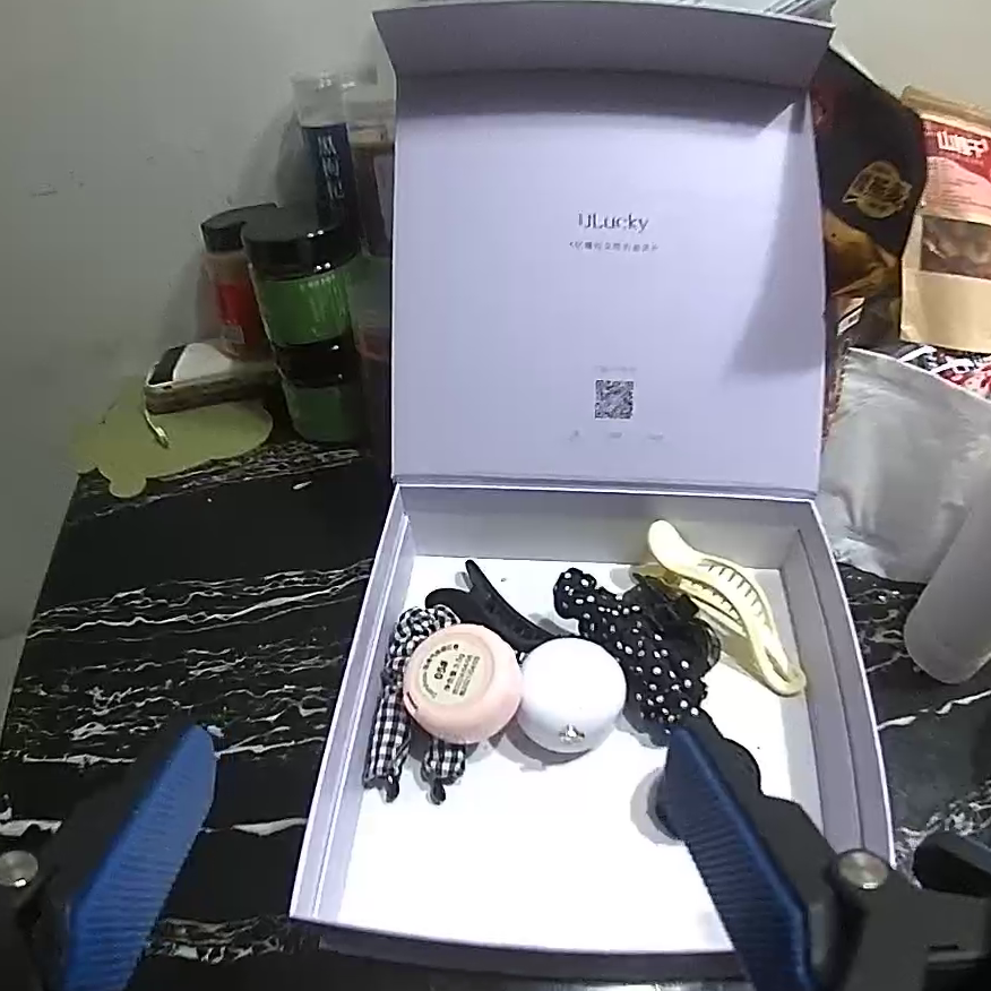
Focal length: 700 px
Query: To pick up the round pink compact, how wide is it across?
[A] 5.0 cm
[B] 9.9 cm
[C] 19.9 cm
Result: A
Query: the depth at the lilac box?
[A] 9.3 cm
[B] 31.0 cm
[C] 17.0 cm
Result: B
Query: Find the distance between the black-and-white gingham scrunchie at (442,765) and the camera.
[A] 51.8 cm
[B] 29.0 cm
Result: B
